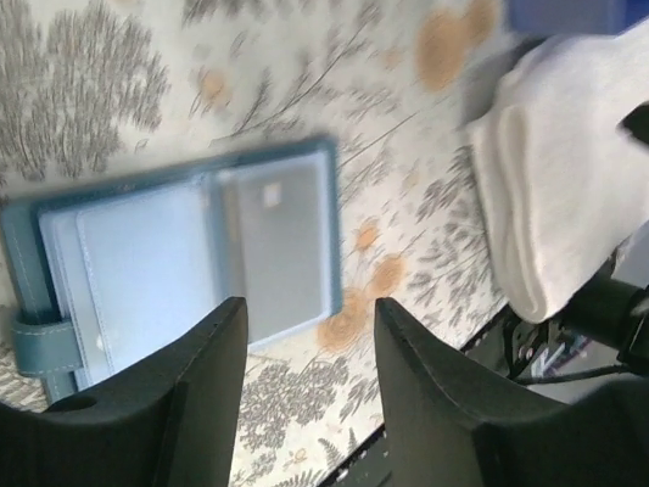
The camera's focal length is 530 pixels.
**Question:** The point at x=212, y=326 and the point at x=559, y=184: which of them is farther from the lens? Reply in plain English.
**Answer:** That's the point at x=559, y=184.

**Question:** What's the depth of the point at x=23, y=251 in this frame? Reply in plain English.
**Answer:** 18.8 cm from the camera.

**Question:** Say the depth of the point at x=459, y=323. Reply in plain English.
**Answer:** 41.6 cm.

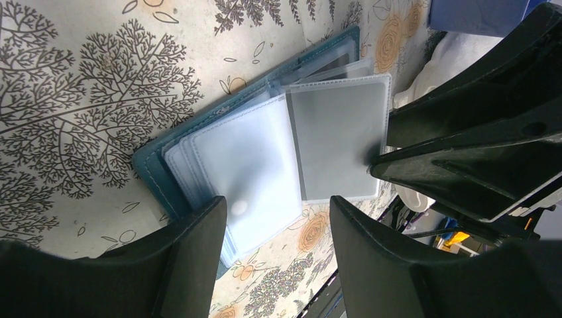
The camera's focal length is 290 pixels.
**Question:** The point at x=164, y=88 and the point at x=536, y=40: which of them is farther from the lens? Reply in plain English.
**Answer:** That's the point at x=536, y=40.

**Question:** What's the depth of the point at x=344, y=156 in this frame? Reply in plain English.
**Answer:** 17.2 cm from the camera.

**Question:** Say the depth of the point at x=274, y=199. Reply in plain English.
**Answer:** 17.7 cm.

